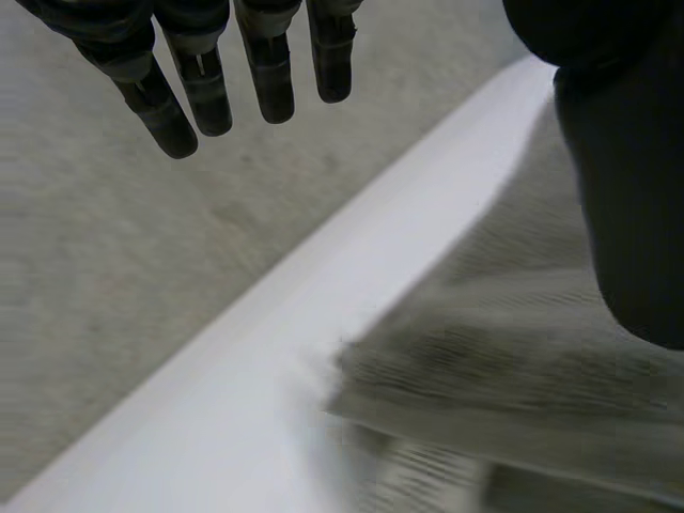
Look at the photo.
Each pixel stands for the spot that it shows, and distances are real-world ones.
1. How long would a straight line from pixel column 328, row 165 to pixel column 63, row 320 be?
Around 0.438 metres.
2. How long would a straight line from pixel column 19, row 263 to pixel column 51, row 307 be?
Around 0.065 metres.
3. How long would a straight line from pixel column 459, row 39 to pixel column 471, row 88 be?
Around 0.094 metres.
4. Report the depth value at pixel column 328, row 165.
The camera is 0.692 metres from pixel column 328, row 165.
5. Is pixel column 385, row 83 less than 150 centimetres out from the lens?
yes
